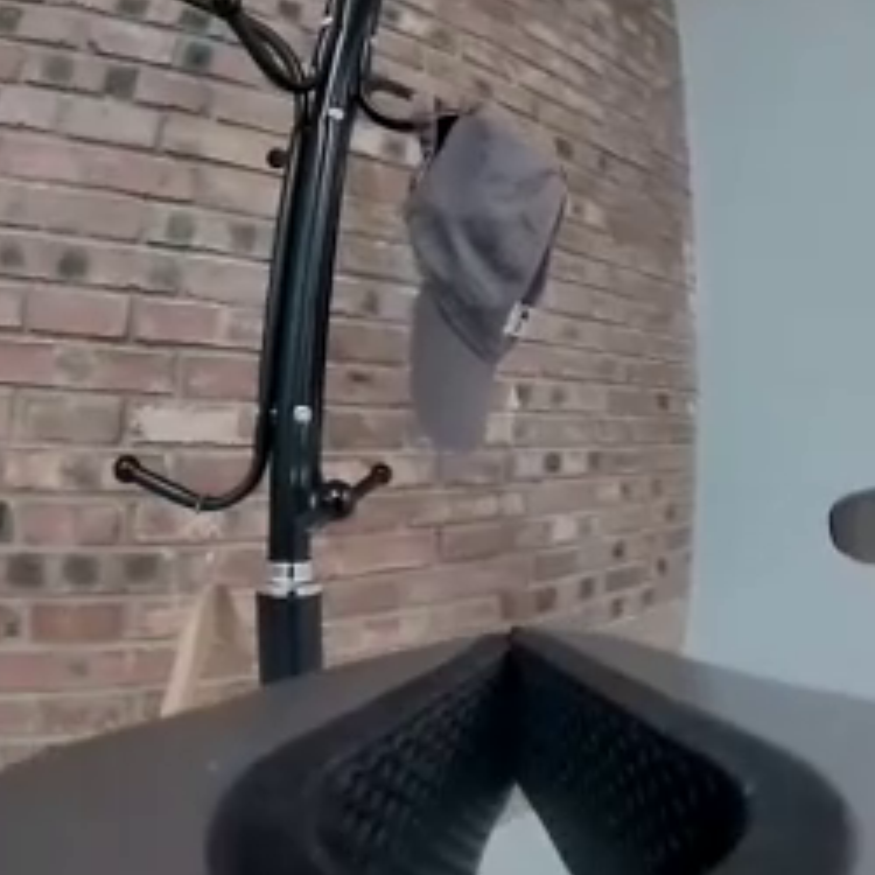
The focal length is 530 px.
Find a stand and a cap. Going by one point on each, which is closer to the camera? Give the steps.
Stand: pixel (337, 89), depth ≈ 41.8 cm
Cap: pixel (484, 211), depth ≈ 37.0 cm
Comparison: 37.0 < 41.8
Closer to the camera: cap
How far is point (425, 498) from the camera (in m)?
0.777
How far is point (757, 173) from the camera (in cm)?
114.8
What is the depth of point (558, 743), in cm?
8.9
